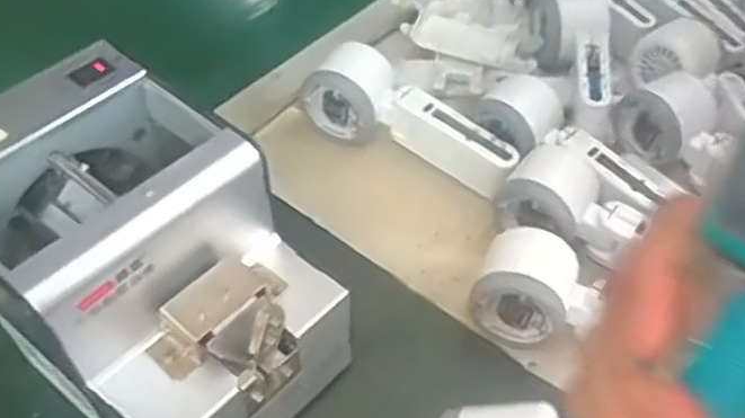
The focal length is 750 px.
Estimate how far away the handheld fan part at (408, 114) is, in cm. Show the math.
Opposite edges: (316, 67), (496, 195)
True size ≈ 16.0 cm
Size in pixels = sqrt((496 - 316)^2 + (195 - 67)^2) = 221 px
Depth = focal length * true size / size in pixels = 750 * 16.0 / 221 = 54.3 cm
